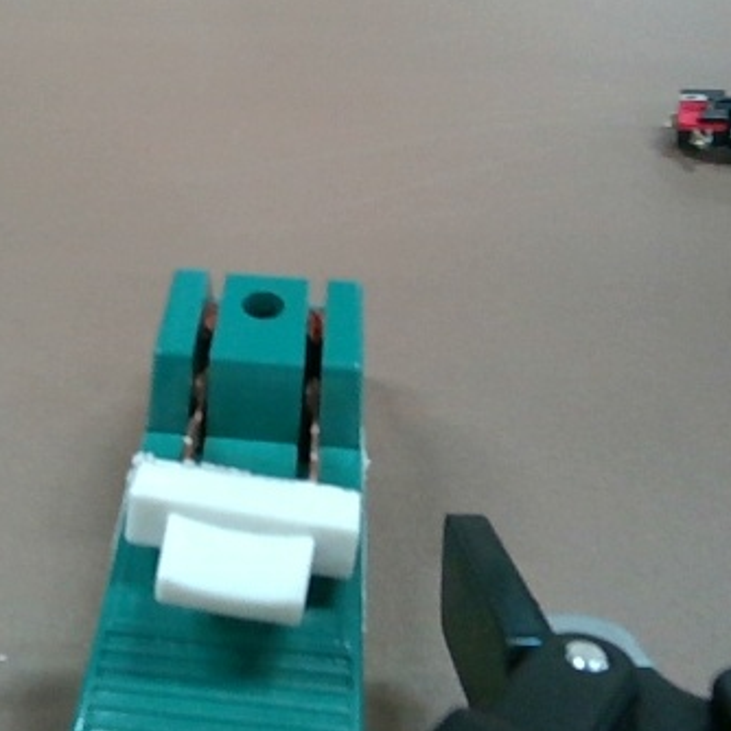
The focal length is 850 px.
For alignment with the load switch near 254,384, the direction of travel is right.
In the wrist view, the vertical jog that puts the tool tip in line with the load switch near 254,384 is 35 mm up.
